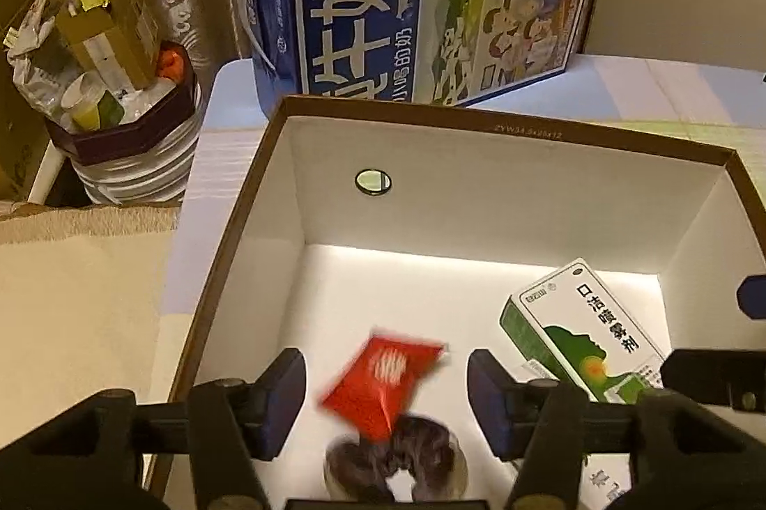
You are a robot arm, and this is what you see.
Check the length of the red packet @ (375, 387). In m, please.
0.050 m

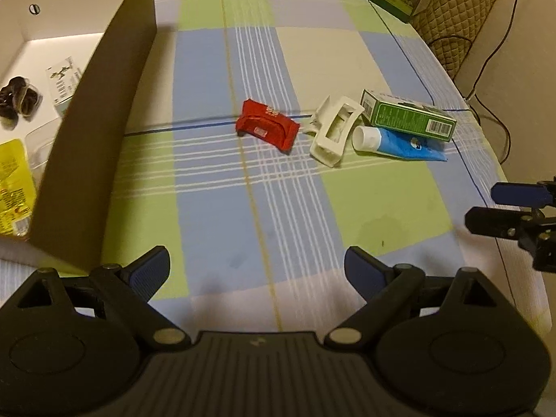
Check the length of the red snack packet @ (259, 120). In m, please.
0.061 m

